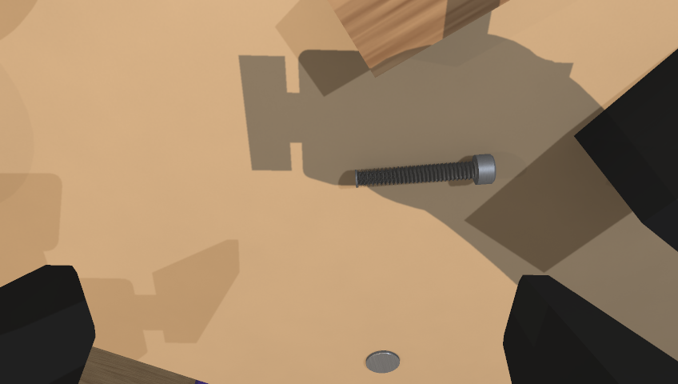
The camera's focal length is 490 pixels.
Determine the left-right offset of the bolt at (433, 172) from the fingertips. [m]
0.046 to the right
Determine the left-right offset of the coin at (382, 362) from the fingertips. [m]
0.033 to the right
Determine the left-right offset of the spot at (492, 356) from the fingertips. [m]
0.098 to the right
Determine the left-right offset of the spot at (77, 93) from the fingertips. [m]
0.092 to the left
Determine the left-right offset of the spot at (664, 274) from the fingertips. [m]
0.173 to the right
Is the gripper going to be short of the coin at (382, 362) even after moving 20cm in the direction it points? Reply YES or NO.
NO
